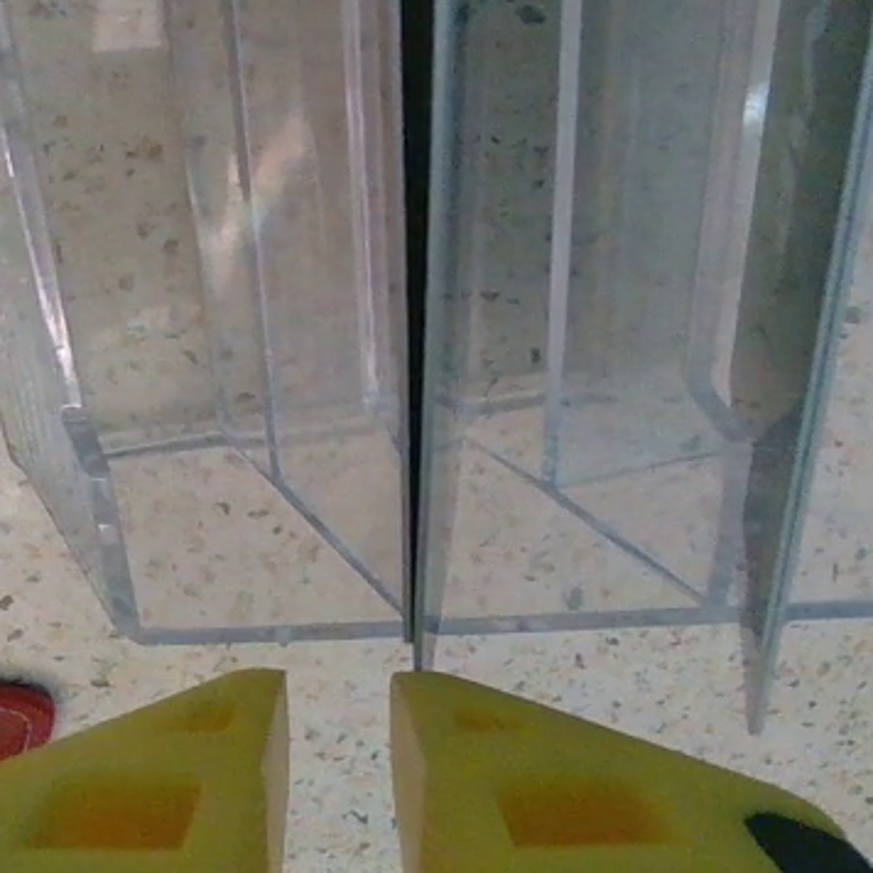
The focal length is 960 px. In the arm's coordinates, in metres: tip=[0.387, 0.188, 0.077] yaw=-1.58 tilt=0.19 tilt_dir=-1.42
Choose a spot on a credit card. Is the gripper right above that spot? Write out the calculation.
Credit card: pixel (418, 153)
Going straight down, the gripper lands at: (261, 413)
Gap right in the image ≈ 0.025 m
Gap up in the image ≈ 0.040 m
Image right, in the arm's axes = (cos(yaw), sin(yaw)) = (cos(-1.58), sin(-1.58)) = (-0.009, -1.000)
Image up, in the arm's axes = (-sin(yaw), cos(yaw)) = (1.000, -0.009)
Move = gap right × image right + gap up × image up = 0.025 × (-0.009, -1.000) + 0.040 × (1.000, -0.009) = (0.040, -0.025) m
Target = tip + move = (0.387, 0.188) + (0.040, -0.025) = (0.427, 0.163) m
Length of the move = √(0.040² + (-0.025)²) = 0.047 m
Lined up (within 0.02 m)? 0.047 ≥ 0.02, so no
